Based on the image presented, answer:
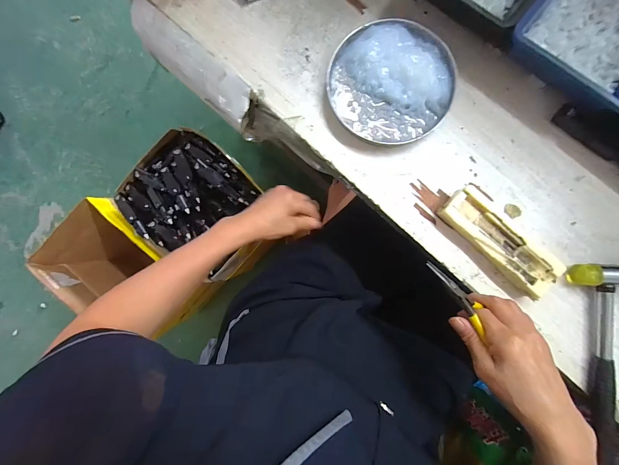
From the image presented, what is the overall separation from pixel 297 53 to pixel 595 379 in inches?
20.03

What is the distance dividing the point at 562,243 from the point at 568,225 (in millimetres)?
22

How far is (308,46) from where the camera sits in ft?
1.12

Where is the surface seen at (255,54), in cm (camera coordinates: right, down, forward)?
(-6.7, -22.3, 34.6)

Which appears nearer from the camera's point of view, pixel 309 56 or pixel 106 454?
pixel 106 454

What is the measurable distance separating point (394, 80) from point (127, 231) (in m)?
0.61

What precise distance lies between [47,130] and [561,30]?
1.53m

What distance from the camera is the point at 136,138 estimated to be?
40.47 inches

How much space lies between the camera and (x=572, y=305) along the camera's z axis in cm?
31.7

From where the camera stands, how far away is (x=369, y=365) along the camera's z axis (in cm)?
31.0

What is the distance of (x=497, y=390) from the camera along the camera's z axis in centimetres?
24.9

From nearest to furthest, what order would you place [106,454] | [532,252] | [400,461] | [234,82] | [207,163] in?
1. [106,454]
2. [400,461]
3. [532,252]
4. [234,82]
5. [207,163]

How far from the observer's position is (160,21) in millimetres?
347

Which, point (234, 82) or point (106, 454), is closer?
point (106, 454)

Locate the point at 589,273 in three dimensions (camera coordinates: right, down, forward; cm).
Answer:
(30.4, 4.4, 29.9)

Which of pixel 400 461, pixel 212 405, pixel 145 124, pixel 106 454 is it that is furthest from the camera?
pixel 145 124

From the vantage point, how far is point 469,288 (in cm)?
32.1

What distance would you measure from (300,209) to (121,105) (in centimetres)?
105.6

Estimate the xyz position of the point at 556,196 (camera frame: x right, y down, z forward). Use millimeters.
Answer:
(288, -42, 321)

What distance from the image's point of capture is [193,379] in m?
0.19

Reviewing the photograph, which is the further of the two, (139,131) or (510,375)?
(139,131)

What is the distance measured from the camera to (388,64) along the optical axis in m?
0.32

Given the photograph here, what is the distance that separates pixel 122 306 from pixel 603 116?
538mm
